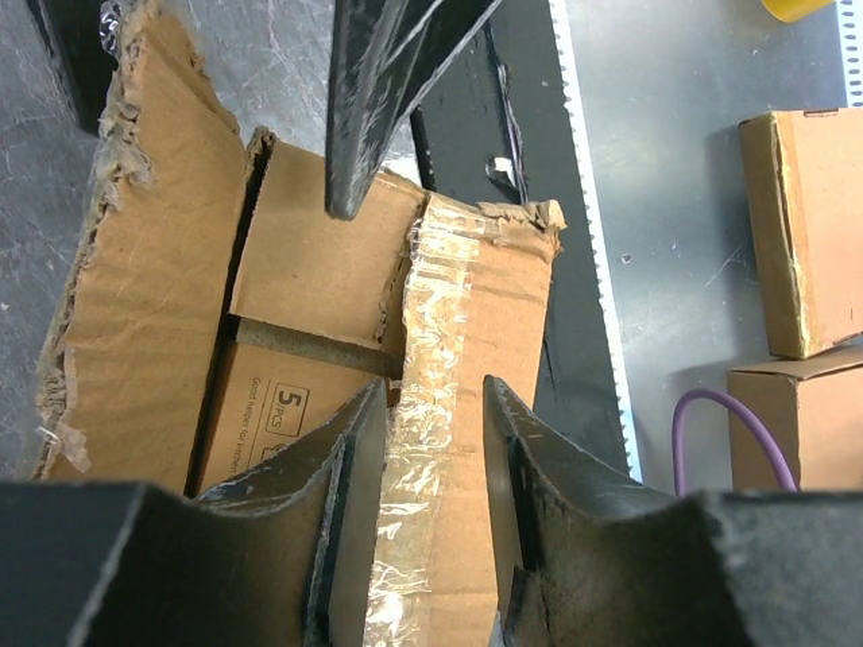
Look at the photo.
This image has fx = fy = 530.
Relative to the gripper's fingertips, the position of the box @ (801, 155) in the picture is higher.
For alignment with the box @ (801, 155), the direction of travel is right.
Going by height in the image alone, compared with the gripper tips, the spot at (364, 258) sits higher.
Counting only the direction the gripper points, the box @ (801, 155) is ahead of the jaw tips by 30.0 cm.
